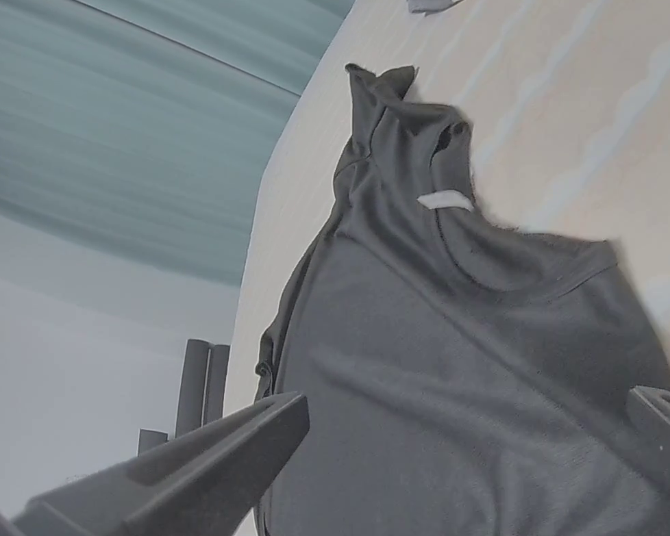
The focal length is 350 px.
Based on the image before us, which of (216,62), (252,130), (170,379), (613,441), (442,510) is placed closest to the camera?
(613,441)

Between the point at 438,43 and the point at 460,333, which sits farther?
the point at 438,43

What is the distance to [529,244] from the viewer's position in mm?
157

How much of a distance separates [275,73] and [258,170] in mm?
577

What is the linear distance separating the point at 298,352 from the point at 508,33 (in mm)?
419

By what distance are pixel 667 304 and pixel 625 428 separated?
0.164ft

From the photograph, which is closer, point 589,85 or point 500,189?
point 589,85

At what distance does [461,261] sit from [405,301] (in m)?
0.069

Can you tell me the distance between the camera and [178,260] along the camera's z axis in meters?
2.588

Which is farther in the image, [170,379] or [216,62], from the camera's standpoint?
[170,379]

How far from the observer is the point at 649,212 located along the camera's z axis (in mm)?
104

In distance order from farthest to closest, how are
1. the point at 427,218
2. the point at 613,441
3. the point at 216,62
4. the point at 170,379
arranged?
the point at 170,379, the point at 216,62, the point at 427,218, the point at 613,441

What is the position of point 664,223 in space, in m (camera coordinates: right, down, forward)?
(0.125, -0.014, 0.097)

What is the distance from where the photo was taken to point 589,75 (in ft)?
0.461

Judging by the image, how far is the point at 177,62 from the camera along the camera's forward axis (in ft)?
4.958

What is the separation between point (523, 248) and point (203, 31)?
1.746 m

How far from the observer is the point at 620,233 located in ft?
0.381

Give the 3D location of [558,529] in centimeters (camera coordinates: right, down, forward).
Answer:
(8.0, 11.2, 10.9)

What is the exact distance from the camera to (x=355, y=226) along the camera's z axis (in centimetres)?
35.2

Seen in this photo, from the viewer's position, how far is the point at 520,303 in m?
0.157

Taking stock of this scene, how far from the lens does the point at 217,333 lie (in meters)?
2.616

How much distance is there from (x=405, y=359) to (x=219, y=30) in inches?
66.30

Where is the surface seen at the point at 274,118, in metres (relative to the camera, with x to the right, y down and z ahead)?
(-0.333, -0.728, 1.741)
